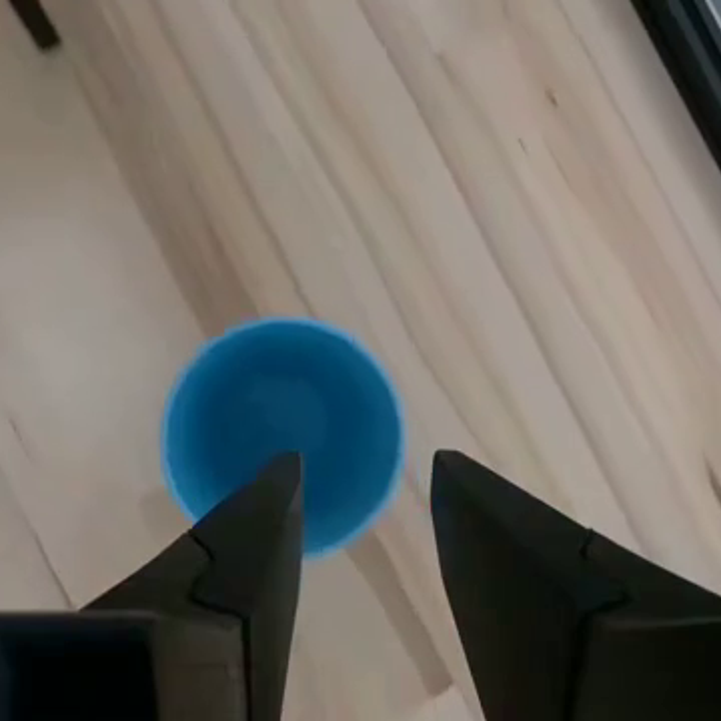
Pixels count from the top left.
Sideways adjustment for the short bright blue plastic cup? In inches, please. Round it. Leave out the unit. Count right as positive. -> -1
how far forward must the claw go to be level with the short bright blue plastic cup
In inches, please. Round it. Leave out the unit. -> 7
